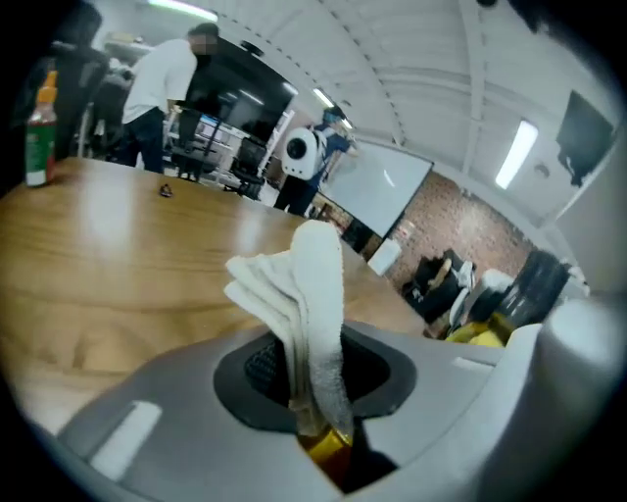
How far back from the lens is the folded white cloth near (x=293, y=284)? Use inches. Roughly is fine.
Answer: It's 4 in away.
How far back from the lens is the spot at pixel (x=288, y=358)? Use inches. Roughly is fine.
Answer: It's 3 in away.
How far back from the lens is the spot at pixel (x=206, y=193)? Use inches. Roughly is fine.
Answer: It's 13 in away.
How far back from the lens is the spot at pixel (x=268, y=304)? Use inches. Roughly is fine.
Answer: It's 4 in away.
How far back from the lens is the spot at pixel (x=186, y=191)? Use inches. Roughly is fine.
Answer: It's 11 in away.
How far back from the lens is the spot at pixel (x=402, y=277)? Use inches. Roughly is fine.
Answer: It's 96 in away.
